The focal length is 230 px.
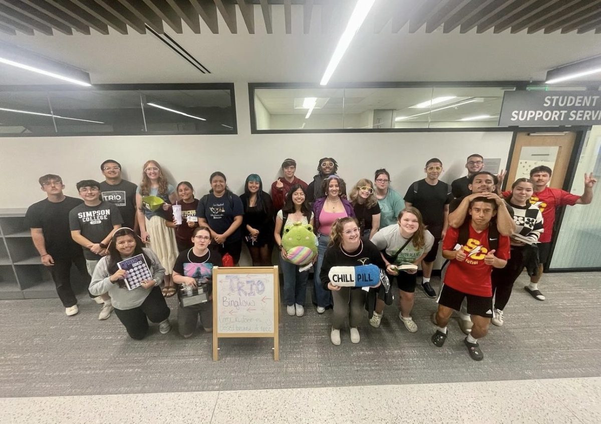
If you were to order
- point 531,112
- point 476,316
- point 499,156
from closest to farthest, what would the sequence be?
point 476,316, point 531,112, point 499,156

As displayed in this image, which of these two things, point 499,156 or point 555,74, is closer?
point 555,74

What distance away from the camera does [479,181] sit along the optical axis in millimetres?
2396

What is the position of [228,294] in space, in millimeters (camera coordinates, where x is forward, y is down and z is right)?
(2064, 743, -646)

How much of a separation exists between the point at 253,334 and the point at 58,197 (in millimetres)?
2694

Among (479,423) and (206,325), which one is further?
(206,325)

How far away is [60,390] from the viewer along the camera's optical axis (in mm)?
1837

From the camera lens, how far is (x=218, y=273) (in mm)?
2045

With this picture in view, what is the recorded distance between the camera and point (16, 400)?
176cm

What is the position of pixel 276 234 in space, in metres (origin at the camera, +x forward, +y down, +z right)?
(2.58, 0.25, -0.27)

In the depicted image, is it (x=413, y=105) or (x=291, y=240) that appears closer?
(x=291, y=240)

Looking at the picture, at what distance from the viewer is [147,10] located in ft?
5.08

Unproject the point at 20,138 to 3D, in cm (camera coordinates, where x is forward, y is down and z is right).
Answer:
(295, -94, -360)

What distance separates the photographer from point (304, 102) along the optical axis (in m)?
4.27

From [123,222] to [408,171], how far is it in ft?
12.4

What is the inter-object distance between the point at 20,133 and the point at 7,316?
7.37ft

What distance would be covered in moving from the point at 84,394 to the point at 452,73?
4.80m

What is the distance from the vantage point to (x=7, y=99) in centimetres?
298

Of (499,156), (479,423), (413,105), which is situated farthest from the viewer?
(413,105)

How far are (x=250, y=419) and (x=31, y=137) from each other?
417 centimetres

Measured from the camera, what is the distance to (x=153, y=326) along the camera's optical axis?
8.21 feet

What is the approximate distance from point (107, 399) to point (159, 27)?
279 cm

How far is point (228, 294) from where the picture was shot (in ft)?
6.77
